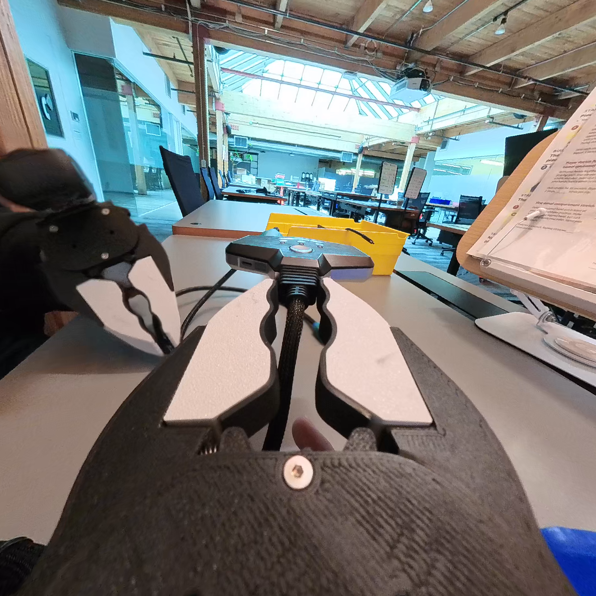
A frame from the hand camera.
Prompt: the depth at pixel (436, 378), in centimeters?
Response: About 7.4 centimeters.

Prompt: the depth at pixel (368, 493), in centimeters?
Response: About 4.7 centimeters.

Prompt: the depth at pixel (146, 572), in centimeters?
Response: About 3.8 centimeters.

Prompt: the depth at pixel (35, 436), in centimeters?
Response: About 17.2 centimeters.

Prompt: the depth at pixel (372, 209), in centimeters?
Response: About 346.4 centimeters.

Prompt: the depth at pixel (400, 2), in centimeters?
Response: About 360.0 centimeters.

